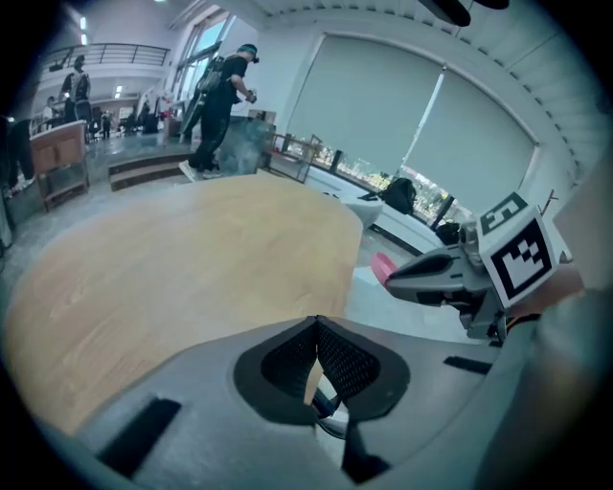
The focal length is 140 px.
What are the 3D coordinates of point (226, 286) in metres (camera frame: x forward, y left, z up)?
(0.163, 0.107, -0.052)

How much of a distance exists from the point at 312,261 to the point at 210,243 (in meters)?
0.17

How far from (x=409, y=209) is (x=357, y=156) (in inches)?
38.02

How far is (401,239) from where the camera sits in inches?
69.75

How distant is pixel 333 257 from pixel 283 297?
0.14 meters

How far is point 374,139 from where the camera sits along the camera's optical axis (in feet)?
5.03

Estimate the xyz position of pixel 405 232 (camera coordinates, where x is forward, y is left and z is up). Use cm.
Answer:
(171.0, -122.5, 16.9)

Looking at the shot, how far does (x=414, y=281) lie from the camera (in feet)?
0.49

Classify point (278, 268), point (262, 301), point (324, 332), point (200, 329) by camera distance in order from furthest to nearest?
point (278, 268) → point (262, 301) → point (200, 329) → point (324, 332)

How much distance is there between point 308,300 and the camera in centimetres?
19.1

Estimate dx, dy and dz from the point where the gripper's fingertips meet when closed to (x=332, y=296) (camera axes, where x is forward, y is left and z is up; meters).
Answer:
(0.101, -0.023, -0.024)

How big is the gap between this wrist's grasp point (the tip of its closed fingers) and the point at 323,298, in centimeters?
9.6

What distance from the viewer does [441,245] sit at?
155.5 cm

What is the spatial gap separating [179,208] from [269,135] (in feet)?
6.64

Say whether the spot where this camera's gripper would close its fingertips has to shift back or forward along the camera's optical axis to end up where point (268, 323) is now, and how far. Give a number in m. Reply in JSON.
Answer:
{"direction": "forward", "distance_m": 0.038}

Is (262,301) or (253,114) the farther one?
(253,114)

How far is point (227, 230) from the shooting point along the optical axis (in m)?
0.24

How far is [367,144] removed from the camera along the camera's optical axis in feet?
5.25

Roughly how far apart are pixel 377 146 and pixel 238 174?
183.1 centimetres

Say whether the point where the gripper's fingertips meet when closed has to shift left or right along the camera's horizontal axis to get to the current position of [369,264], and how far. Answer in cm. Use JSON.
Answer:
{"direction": "right", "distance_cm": 47.1}

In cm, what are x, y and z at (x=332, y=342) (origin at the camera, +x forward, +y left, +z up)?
(7.6, -1.2, -5.7)

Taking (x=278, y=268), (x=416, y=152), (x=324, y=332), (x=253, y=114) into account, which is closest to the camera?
(x=324, y=332)

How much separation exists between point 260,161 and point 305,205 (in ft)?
6.08

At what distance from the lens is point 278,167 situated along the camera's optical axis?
1.99 meters

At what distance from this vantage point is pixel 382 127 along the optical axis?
142.3 cm

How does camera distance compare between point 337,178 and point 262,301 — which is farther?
point 337,178

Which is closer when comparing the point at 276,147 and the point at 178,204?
the point at 178,204
